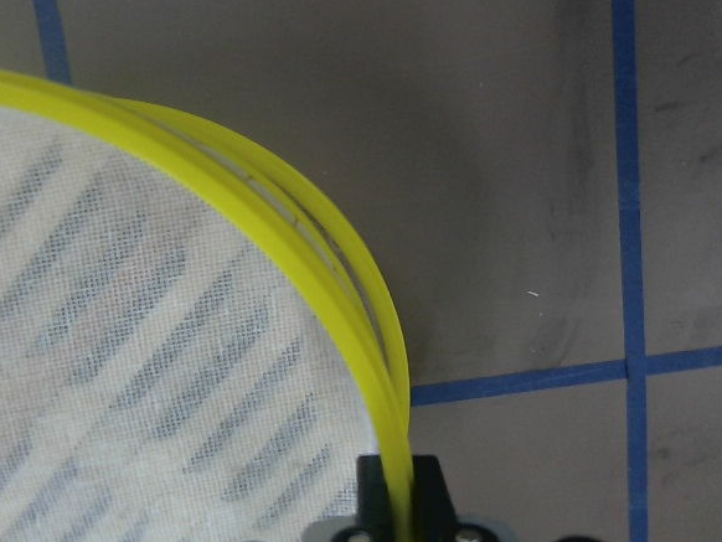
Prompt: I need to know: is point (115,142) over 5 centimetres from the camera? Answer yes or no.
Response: Yes

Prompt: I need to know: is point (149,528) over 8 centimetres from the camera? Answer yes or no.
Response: Yes

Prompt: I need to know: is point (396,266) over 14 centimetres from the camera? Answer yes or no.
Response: Yes

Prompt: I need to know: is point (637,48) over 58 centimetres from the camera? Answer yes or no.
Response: No

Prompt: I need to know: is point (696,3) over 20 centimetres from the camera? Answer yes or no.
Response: Yes

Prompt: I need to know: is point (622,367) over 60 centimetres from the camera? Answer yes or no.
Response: No

